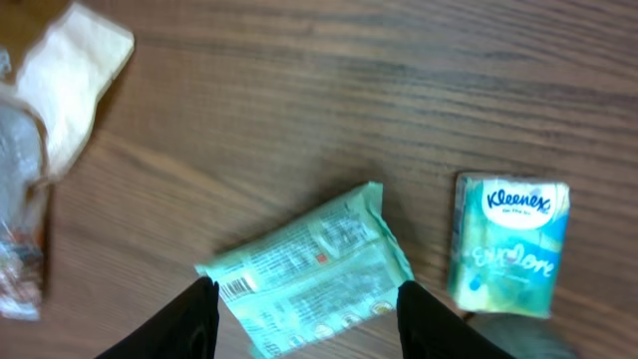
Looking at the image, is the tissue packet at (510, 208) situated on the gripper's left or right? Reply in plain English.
To reach the tissue packet at (510, 208), the hand has to go right.
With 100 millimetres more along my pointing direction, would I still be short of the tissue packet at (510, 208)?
No
